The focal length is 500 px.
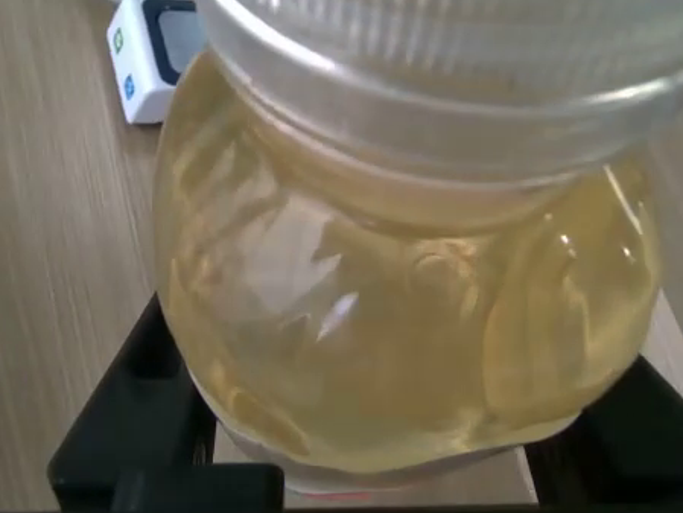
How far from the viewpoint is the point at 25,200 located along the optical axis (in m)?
0.353

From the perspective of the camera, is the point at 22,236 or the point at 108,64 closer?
the point at 22,236

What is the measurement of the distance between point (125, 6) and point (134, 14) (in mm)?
12

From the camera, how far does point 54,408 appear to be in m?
0.323

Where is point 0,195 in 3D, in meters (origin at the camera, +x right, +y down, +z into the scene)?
(-0.248, -0.044, 0.344)

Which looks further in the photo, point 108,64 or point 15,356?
point 108,64

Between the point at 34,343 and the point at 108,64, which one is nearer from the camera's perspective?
the point at 34,343

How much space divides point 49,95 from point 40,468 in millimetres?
285

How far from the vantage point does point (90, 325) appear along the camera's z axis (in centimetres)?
35.3

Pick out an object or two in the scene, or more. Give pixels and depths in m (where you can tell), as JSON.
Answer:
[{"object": "bottle", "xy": [416, 314]}, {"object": "scanner", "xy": [148, 58], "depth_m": 0.386}]

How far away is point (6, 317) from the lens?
1.057 ft

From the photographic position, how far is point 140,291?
38.4 centimetres

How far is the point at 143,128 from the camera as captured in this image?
419 millimetres

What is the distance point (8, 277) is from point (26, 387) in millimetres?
77

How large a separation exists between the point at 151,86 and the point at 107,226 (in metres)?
0.116

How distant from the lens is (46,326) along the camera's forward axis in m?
0.335

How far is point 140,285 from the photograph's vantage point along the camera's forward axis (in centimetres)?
38.6

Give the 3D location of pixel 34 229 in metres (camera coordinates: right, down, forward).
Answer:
(-0.226, -0.020, 0.350)
